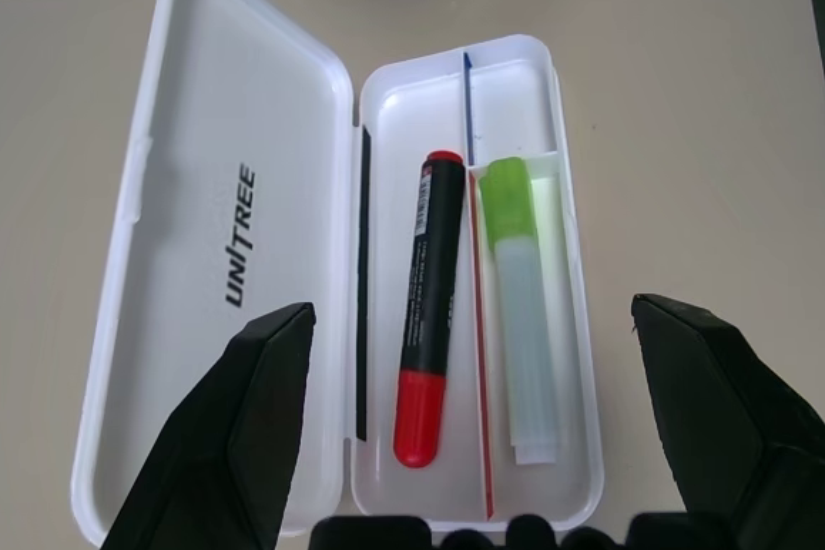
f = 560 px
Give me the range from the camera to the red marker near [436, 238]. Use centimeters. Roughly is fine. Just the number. 22
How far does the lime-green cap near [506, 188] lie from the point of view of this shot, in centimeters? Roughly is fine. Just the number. 21
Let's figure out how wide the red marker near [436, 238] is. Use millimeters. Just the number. 16
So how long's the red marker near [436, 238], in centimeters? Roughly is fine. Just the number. 13
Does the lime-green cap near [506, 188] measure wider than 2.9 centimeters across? no
